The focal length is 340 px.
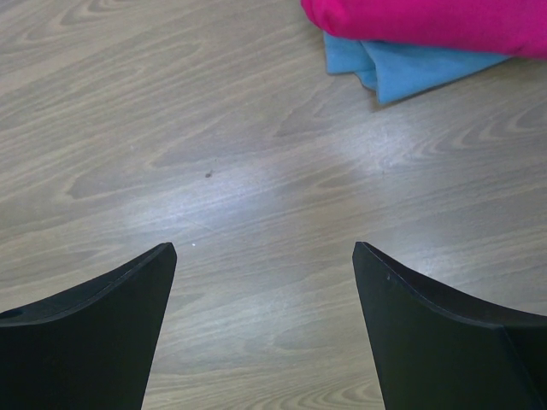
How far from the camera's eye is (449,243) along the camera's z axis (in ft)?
0.99

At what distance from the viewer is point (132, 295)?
0.11 metres

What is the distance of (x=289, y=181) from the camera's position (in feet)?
1.06

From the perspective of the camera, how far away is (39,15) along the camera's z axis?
352mm

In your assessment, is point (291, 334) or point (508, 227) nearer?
point (508, 227)

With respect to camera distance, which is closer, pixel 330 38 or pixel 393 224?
pixel 330 38

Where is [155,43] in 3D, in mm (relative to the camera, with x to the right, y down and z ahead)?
(-120, -163, 332)

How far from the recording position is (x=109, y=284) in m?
0.10

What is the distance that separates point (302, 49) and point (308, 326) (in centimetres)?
26.6

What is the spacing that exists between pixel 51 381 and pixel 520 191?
34.2 cm

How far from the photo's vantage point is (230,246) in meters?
0.34

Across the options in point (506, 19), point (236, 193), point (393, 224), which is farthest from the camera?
point (236, 193)

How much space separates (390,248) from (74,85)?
1.195 feet

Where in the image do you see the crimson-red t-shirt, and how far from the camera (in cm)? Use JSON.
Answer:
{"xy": [427, 21], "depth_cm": 22.1}

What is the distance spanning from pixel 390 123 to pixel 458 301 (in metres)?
0.25

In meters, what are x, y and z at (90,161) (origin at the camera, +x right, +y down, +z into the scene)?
(-0.200, -0.048, 0.359)

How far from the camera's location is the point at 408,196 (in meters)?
0.30

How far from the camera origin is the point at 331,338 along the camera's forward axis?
0.33 metres
